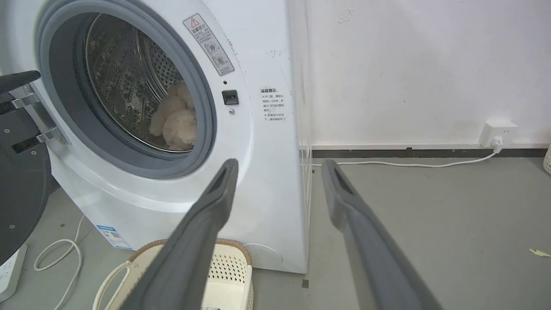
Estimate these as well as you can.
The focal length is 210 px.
distance from camera to the wall socket at pixel <499, 129>:
73 centimetres
which nearer the plush at pixel <174, 116> or the spot at pixel <102, 132>:
the spot at pixel <102, 132>
depth difference (the spot at pixel <137, 186> farther than the spot at pixel <87, 23>):
12 centimetres
the plush at pixel <174, 116> to the wall socket at pixel <499, 129> dist:
112 centimetres
farther from camera (the spot at pixel <196, 286> vs the spot at pixel <476, 244>):
the spot at pixel <476, 244>
the spot at pixel <470, 256> depth value:
53 centimetres
the spot at pixel <58, 168> distance from lens:
48 centimetres
measured distance the spot at pixel <58, 168> to the spot at pixel <470, 256>:
105 centimetres
